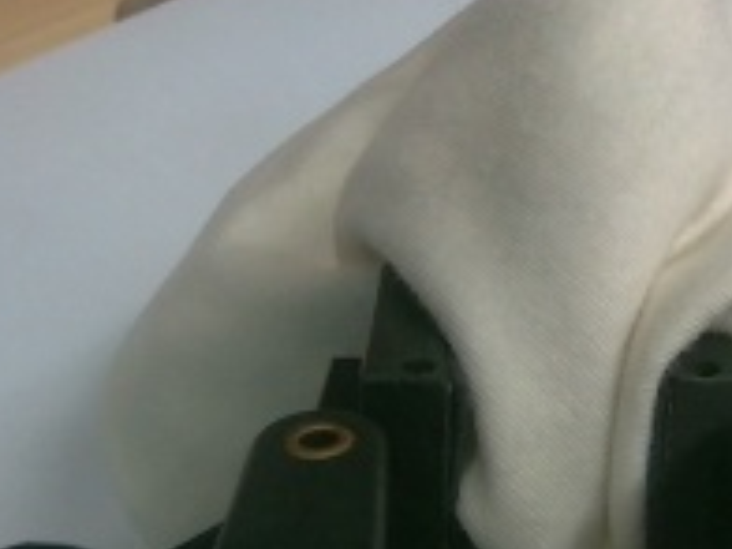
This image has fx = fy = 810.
[request] Which has more distance from the camera: point <28, 267> or the cloth at <647, 192>?
[reply] Point <28, 267>
[request] Which has more distance from the camera: point <24, 24> or point <416, 237>?
[reply] Point <24, 24>
[request] Camera-to-point <263, 528> range?
[reply] ~64mm
[request] Need depth of point <603, 382> from the camera.
[reply] ~82mm
[request] Distance of point <647, 390> from the lens?
[reply] ~80mm
[request] Point <730, 416>: more than 120mm from the lens or not? (yes/no)
[reply] No
